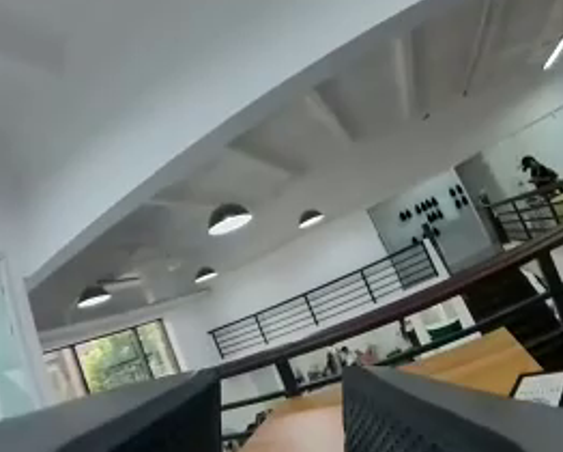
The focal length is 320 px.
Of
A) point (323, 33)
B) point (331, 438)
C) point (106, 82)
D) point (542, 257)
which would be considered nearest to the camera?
point (331, 438)

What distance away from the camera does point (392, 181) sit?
6.908 meters

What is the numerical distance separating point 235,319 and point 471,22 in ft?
26.637

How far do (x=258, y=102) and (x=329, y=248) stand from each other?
631.1 cm

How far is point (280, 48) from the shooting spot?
149.2cm

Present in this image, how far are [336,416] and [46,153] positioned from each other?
2.813 m

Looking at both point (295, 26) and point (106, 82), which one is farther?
point (106, 82)

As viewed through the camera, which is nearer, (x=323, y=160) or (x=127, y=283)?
(x=127, y=283)

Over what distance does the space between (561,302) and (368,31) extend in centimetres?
145.0

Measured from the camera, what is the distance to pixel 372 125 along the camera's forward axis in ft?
21.020

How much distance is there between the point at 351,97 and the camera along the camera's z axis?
16.797ft

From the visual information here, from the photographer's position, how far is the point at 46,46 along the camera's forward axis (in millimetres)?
2105

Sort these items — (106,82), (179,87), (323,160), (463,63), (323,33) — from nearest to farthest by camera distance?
(323,33), (179,87), (106,82), (463,63), (323,160)

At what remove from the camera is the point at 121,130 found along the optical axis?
1.930m

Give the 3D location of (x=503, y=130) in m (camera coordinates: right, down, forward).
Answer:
(4.861, -2.055, 6.027)

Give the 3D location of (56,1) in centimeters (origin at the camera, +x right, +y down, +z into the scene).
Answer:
(-172.1, -168.6, 184.5)

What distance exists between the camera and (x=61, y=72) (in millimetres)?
2318

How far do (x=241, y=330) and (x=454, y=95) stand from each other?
25.022 ft

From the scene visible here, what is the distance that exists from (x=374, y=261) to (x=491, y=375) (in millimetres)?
6679

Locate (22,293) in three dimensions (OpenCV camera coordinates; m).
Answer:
(-2.143, 0.582, 2.254)

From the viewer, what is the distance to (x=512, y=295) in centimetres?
504.5

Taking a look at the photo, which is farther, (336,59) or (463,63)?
(463,63)

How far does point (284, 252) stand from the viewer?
797.1 cm
